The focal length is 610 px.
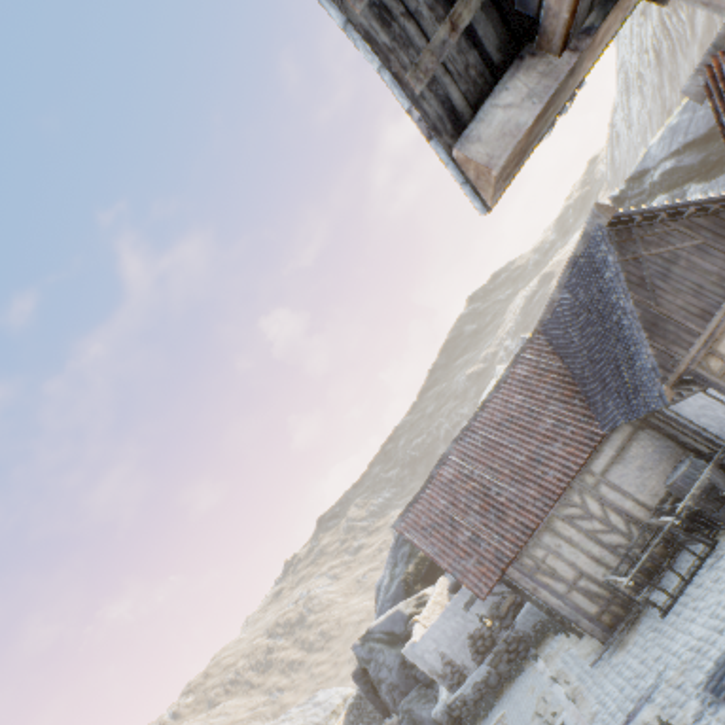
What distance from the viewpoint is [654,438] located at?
16659 millimetres

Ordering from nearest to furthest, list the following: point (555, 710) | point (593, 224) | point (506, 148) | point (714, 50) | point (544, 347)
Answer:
point (506, 148) < point (714, 50) < point (593, 224) < point (555, 710) < point (544, 347)

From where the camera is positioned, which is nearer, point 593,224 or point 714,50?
point 714,50

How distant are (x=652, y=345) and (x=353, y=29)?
38.9 feet

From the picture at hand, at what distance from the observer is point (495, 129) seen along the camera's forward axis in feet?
10.4

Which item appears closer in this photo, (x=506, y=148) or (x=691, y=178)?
(x=506, y=148)

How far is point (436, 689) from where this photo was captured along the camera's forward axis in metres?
27.9

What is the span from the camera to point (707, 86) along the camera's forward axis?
10.2 metres

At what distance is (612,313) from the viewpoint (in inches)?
548

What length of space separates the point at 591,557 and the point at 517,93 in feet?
49.7

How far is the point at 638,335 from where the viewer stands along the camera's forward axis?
42.1 ft

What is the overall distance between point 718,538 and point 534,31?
1439 centimetres

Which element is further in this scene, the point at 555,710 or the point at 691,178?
the point at 691,178

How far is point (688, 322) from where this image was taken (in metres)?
13.2

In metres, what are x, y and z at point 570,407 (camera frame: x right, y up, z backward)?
(5.56, -1.43, -17.83)

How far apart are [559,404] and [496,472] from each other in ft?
8.40

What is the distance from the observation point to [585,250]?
47.7 feet

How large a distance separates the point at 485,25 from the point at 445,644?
2244 cm

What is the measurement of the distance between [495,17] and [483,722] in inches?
864

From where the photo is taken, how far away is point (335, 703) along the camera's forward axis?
37.9m

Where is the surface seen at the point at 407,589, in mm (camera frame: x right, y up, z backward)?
(2555, -14007, -36249)

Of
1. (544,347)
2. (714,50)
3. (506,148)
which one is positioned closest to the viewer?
(506,148)

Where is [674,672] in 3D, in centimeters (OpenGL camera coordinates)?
(577, -595, -1184)
